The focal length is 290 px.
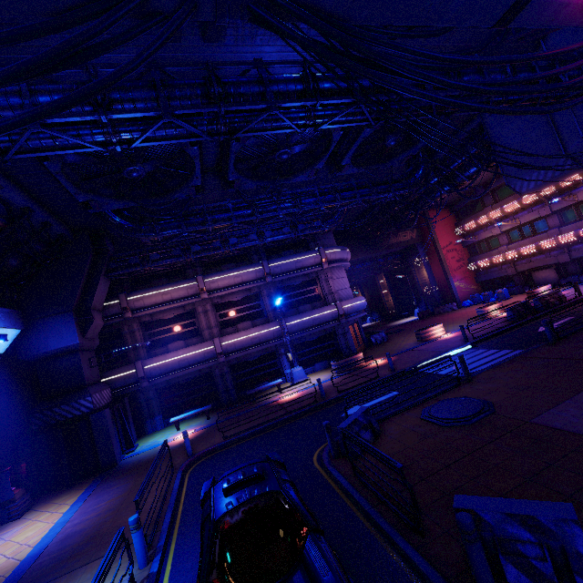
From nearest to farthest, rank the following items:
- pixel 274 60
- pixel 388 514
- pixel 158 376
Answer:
1. pixel 388 514
2. pixel 274 60
3. pixel 158 376

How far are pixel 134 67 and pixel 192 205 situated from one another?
15.2 meters

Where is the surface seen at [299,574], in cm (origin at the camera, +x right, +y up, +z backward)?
(11, -384, -395)

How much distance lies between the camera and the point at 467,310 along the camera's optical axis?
31.4m

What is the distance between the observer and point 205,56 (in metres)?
8.78

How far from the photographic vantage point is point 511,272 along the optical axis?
31.8 meters

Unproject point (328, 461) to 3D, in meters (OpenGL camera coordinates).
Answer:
(1.11, -5.11, -8.77)

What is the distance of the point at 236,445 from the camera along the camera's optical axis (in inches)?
506

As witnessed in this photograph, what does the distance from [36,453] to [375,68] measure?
64.9ft

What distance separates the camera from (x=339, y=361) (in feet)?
64.6

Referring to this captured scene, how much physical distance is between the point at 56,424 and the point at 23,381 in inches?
126

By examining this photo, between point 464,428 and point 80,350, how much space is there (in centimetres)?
1818

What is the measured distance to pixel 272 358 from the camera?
22.5 m

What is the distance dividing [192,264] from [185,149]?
12105 millimetres

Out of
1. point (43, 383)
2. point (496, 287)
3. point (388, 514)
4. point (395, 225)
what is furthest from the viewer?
point (496, 287)

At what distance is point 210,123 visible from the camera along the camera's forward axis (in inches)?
284

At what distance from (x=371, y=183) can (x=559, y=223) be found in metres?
22.2

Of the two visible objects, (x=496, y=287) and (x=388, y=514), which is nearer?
(x=388, y=514)

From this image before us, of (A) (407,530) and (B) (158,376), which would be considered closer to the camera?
(A) (407,530)

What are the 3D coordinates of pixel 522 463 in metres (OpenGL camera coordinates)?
(4.95, -3.68, -6.25)

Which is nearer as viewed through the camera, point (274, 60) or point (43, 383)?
point (274, 60)

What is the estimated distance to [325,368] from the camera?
23.0 metres

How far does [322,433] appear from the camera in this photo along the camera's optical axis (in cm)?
1144
